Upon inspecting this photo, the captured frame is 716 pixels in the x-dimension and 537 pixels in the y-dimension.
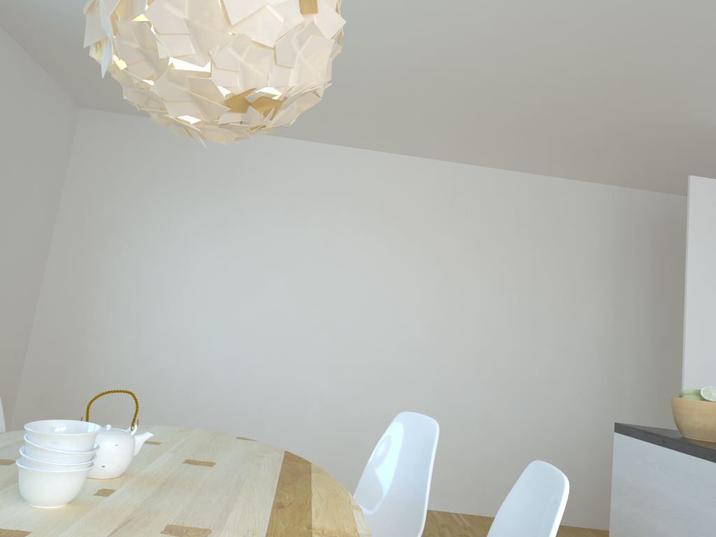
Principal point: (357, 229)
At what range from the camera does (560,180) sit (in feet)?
16.9

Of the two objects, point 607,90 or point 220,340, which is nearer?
point 607,90

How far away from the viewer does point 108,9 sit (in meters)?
1.33

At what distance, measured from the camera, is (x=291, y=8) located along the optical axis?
136 cm

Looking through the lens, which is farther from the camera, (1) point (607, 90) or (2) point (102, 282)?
(2) point (102, 282)

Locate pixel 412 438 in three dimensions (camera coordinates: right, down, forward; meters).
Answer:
(0.21, 0.81, 2.40)

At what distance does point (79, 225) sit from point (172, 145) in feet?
3.10

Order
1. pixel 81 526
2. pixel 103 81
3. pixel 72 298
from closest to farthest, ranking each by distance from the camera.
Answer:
pixel 81 526, pixel 103 81, pixel 72 298

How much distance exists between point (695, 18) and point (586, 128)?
1375mm

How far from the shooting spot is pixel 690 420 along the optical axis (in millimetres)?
2259

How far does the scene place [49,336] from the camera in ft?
15.2

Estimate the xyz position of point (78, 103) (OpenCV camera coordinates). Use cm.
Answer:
(-219, -99, 486)

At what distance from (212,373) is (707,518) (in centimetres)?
350

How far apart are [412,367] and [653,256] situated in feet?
7.21

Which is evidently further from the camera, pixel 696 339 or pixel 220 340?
pixel 220 340

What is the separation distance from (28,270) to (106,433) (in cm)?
337

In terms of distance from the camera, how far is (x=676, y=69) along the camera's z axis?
315 centimetres

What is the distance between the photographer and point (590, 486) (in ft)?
15.5

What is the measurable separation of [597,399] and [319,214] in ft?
8.64

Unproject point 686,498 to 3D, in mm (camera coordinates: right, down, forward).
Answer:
(1101, 904, 2076)

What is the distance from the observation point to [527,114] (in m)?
3.95

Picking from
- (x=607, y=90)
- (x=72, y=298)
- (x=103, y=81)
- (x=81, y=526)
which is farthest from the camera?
(x=72, y=298)

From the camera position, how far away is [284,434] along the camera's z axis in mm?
4635
